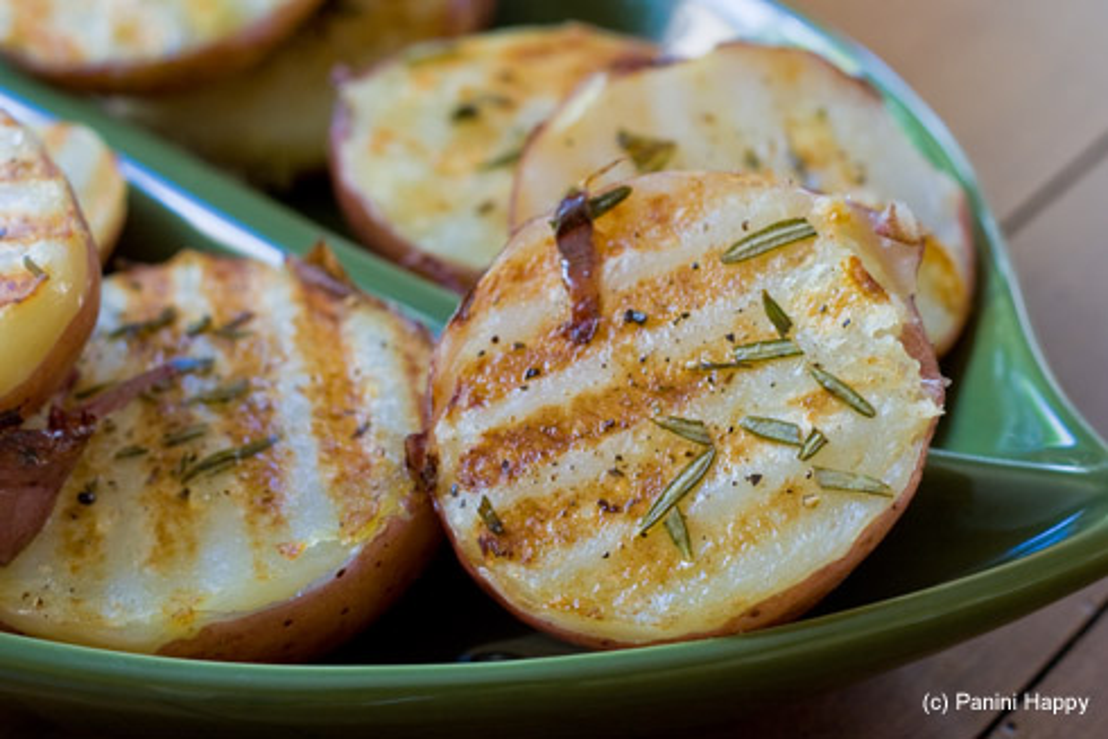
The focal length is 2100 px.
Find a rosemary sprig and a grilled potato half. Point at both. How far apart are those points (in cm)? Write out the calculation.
Rosemary sprig: pixel (227, 457), depth ≈ 22.5 cm
Grilled potato half: pixel (681, 407), depth ≈ 21.1 cm
Offset in the image plane ≈ 4.8 cm
Depth offset = 22.5 − 21.1 = 1.4 cm
Straight-line distance = √(offset in the image plane² + depth offset²) = √(4.8² + 1.4²) = 5.0 cm
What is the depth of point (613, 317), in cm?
21.7
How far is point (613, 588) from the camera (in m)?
0.205
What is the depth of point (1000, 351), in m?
0.251
